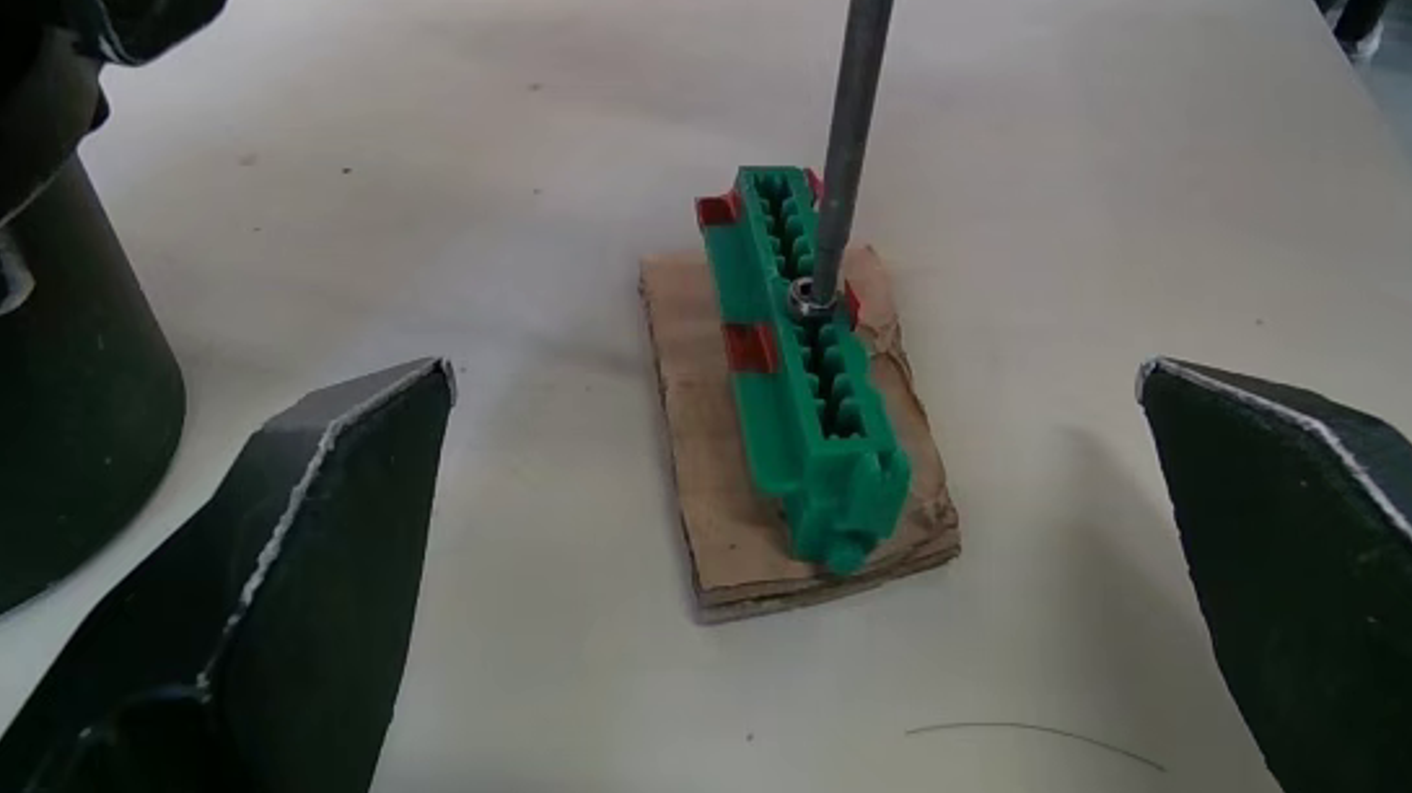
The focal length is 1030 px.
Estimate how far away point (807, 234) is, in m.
0.11
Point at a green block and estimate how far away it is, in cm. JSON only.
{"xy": [819, 447], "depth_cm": 9.2}
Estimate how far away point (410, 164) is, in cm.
14.9
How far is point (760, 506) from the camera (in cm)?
10.3
